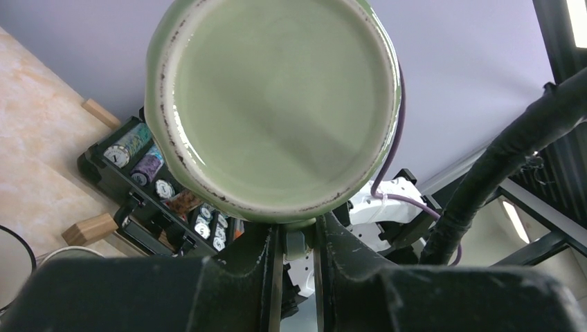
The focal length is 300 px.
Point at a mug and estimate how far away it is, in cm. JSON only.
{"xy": [274, 91], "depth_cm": 9.0}
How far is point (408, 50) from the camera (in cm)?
72.4
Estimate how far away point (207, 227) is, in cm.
62.4
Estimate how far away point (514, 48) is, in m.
0.754
